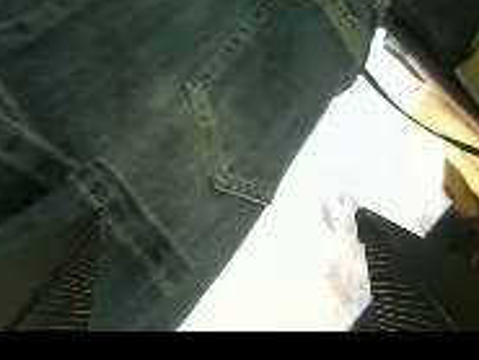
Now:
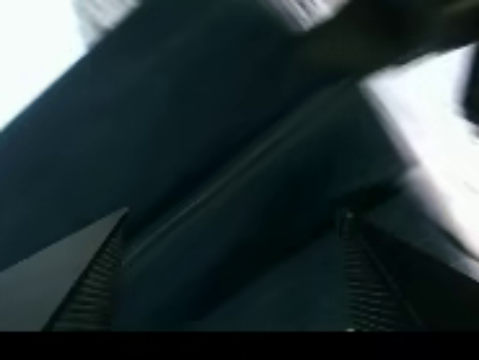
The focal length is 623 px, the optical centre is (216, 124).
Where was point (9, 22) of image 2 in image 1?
out of view
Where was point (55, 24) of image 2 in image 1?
out of view
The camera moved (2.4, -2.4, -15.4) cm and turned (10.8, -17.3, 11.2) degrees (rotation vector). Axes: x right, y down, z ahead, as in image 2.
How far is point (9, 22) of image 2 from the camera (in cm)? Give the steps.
Same point in image 1: out of view, so can't triangulate
Estimated depth ≈ 55.2 cm
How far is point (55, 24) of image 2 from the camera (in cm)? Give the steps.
Same point in image 1: out of view, so can't triangulate
Estimated depth ≈ 56.7 cm
